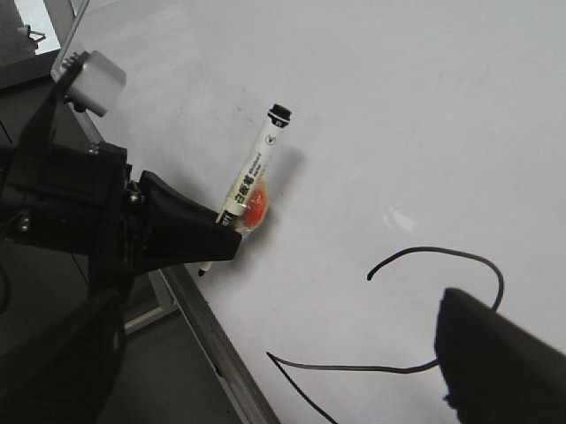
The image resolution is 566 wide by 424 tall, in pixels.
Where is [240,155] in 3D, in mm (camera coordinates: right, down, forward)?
(-40, -42, 378)

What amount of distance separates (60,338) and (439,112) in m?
0.238

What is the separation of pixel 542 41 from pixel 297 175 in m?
0.173

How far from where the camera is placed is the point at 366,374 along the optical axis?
25.8 cm

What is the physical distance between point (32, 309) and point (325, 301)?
113.4cm

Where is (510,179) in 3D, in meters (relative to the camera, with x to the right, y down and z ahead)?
(0.117, -0.012, 0.228)

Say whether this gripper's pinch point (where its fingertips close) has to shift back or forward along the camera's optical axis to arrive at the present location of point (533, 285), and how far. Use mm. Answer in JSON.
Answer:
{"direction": "forward", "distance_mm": 94}

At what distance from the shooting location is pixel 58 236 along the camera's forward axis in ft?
0.817

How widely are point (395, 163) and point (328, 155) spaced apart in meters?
0.055

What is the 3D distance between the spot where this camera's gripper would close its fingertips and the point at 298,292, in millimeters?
190

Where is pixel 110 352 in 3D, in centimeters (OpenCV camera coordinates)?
(-3.7, 3.1, 9.2)

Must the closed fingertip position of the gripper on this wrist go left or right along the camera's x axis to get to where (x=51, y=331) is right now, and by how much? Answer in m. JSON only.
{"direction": "left", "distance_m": 0.049}

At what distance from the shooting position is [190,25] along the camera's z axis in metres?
0.483

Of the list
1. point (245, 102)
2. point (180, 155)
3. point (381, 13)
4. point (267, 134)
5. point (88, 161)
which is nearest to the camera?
point (88, 161)

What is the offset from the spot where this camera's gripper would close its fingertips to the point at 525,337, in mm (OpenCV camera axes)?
(45, -6, -33)

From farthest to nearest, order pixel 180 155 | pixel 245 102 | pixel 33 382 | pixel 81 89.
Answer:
pixel 180 155, pixel 245 102, pixel 81 89, pixel 33 382

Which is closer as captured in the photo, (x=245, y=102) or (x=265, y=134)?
(x=265, y=134)

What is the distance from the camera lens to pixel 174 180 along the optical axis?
1.437ft

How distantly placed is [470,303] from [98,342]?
81mm

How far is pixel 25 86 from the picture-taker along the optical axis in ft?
2.732

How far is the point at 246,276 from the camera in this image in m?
0.342

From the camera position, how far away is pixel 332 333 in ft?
0.917

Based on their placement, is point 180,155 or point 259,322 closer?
point 259,322

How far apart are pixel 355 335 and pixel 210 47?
1.062 feet

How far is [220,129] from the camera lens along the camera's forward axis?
0.406m

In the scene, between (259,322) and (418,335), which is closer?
(418,335)

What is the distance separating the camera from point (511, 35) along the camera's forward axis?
0.245 metres
